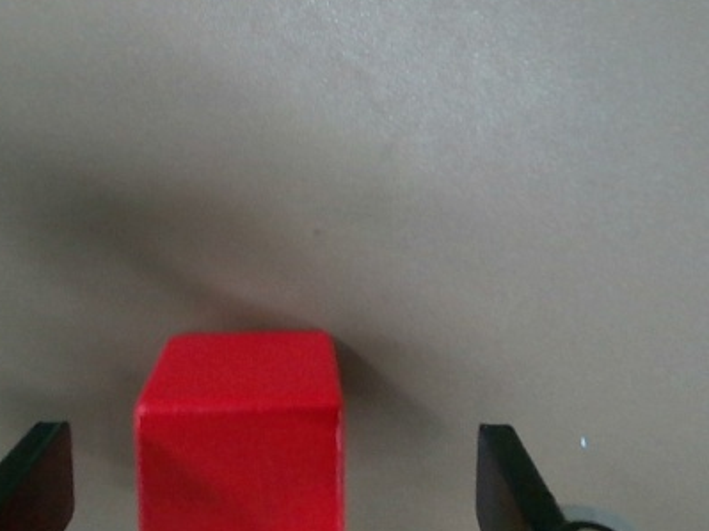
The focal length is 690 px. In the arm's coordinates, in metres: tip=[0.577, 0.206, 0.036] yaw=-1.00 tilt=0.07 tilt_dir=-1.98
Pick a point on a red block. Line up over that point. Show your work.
Red block: pixel (238, 462)
Going straight down, the gripper lands at: (276, 440)
Offset right in the picture ≈ -0.008 m
Offset up in the picture ≈ 0.003 m
Picture right, in the arm's axes = (cos(yaw), sin(yaw)) = (cos(-1.00), sin(-1.00)) = (0.540, -0.841)
Picture up, in the arm's axes = (-sin(yaw), cos(yaw)) = (0.841, 0.540)
Move = offset right * picture right + offset up * picture up = -0.008 * (0.540, -0.841) + 0.003 * (0.841, 0.540) = (-0.002, 0.008) m
New position = tip + move = (0.577, 0.206) + (-0.002, 0.008) = (0.575, 0.214) m
Length of the move = sqrt((-0.002)^2 + 0.008^2) = 0.008 m
Lined up to begin with (within 0.02 m)? 0.008 < 0.02, so yes
